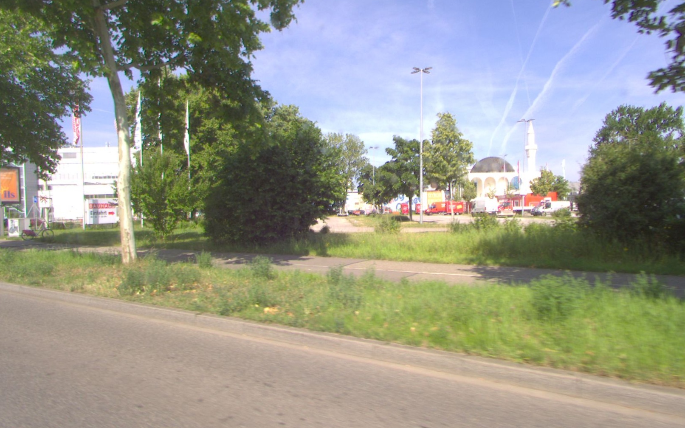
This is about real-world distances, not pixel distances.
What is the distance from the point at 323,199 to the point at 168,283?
990 centimetres

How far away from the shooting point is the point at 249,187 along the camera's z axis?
16.3m

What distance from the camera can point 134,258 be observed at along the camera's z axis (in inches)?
424

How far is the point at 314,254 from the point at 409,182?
887 inches

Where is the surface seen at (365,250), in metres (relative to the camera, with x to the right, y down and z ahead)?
(0.81, 1.19, 14.22)

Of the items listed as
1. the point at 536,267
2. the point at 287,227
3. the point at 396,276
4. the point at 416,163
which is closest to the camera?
the point at 396,276

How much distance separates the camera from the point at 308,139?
58.8 ft

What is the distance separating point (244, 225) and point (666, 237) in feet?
49.0

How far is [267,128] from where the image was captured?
13.7 meters

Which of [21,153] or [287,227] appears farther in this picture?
[21,153]

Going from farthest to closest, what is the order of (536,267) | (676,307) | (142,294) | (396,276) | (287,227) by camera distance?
(287,227) → (536,267) → (396,276) → (142,294) → (676,307)

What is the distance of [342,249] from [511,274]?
6.33 m

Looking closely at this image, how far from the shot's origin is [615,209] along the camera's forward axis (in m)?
11.0

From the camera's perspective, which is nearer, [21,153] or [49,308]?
[49,308]

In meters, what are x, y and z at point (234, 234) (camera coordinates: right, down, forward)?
(-4.99, 0.90, 19.47)

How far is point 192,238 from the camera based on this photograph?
24158 mm

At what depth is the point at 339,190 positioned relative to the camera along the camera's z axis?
18126 millimetres

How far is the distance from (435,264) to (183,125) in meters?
9.55

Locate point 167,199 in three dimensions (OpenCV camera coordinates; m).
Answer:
(-9.47, -0.74, 23.09)

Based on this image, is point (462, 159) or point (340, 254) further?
point (462, 159)

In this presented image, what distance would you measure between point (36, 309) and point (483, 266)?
32.8 feet

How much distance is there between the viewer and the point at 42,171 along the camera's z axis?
20795 millimetres

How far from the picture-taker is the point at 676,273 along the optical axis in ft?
30.5
